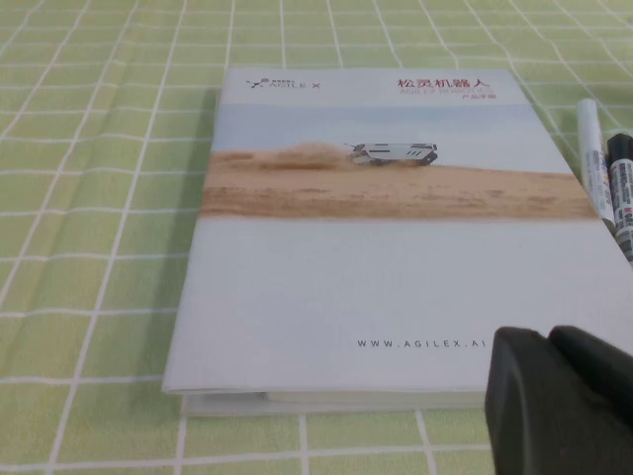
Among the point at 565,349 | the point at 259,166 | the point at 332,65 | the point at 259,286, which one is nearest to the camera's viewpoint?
the point at 565,349

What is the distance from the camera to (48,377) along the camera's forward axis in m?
0.265

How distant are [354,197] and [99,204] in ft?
0.504

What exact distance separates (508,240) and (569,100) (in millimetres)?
218

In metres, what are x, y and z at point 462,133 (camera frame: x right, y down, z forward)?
(0.097, -0.072, 0.383)

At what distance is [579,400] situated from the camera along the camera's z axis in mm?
85

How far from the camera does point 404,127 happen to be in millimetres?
390

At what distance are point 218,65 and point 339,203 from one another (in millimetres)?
243

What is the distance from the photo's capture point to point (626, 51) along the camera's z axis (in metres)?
0.538

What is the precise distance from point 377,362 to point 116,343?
4.80 inches

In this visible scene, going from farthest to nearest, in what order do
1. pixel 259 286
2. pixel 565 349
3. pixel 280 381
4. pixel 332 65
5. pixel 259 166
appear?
pixel 332 65 > pixel 259 166 > pixel 259 286 > pixel 280 381 > pixel 565 349

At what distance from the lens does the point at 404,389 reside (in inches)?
9.44

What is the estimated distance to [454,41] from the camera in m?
0.552

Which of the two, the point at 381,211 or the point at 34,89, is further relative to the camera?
the point at 34,89

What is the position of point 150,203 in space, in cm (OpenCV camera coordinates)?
(-9.6, -2.6, 36.2)

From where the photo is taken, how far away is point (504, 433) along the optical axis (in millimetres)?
105

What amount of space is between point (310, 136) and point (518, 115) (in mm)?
141

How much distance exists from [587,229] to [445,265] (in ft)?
0.273

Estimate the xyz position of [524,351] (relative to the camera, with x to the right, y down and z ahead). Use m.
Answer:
(0.036, 0.018, 0.101)

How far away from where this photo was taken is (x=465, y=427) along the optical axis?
247 mm

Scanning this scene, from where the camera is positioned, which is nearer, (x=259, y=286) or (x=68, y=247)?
(x=259, y=286)

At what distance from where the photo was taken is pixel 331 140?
0.378 m

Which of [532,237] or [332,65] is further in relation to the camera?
[332,65]
